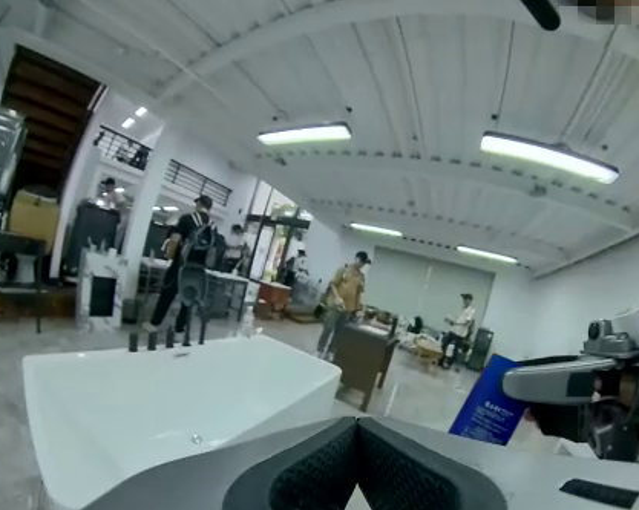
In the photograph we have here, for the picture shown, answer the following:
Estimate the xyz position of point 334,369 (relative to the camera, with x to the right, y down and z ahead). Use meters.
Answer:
(0.086, 0.728, 1.352)

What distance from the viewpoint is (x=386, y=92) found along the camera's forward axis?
6.520ft

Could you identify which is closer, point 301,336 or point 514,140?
point 514,140

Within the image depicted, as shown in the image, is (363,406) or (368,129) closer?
(363,406)

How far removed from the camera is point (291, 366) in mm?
1265

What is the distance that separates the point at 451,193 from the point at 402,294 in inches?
84.20

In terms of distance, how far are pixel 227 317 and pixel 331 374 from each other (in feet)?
10.398

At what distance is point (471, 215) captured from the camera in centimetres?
361.7

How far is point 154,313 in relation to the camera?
104.13 inches

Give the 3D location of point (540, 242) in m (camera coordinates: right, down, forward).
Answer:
(3.972, -0.425, 3.198)

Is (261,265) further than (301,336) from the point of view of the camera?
Yes

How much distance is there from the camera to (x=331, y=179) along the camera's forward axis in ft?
14.173

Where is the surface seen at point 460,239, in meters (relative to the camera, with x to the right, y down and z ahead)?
(2.671, -0.381, 4.012)

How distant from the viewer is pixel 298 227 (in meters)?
5.277

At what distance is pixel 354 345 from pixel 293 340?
190.1 centimetres

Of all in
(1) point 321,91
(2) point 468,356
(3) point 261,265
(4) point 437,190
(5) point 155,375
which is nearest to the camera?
(5) point 155,375

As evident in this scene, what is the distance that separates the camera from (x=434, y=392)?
2.515 metres

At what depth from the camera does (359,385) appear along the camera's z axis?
75.46 inches

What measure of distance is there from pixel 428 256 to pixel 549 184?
2.600 meters

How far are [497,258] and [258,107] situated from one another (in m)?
4.630

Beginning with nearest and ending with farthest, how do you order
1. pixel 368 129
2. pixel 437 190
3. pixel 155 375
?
pixel 155 375
pixel 368 129
pixel 437 190

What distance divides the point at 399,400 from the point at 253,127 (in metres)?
4.095

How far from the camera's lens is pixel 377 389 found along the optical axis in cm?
237.0
